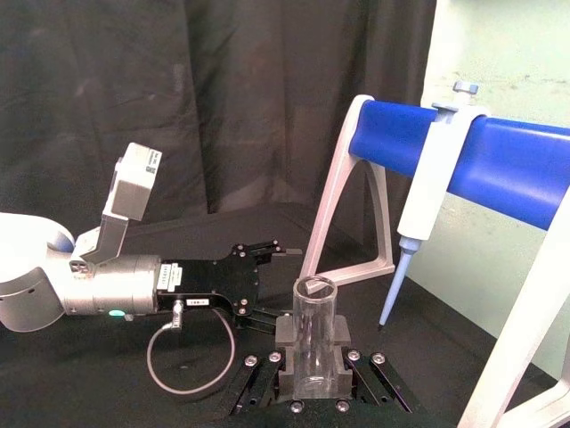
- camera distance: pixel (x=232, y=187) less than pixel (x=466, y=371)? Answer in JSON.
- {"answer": false}
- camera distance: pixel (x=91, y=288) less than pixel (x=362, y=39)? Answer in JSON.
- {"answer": true}
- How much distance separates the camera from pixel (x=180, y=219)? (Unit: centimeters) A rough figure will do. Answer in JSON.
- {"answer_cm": 76}
